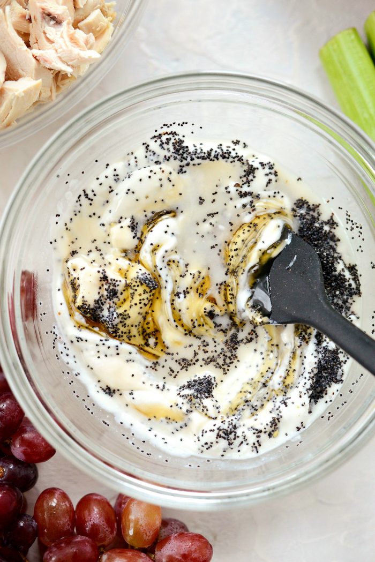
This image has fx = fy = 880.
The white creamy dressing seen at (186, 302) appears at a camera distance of 37.4 cm.
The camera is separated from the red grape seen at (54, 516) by 36.8 cm.
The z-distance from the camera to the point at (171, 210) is 36.9 cm.
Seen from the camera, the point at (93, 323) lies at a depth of 37.0 cm.
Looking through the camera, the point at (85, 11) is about 35.8 cm away.
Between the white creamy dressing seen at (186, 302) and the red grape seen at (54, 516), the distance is 10.5 cm.
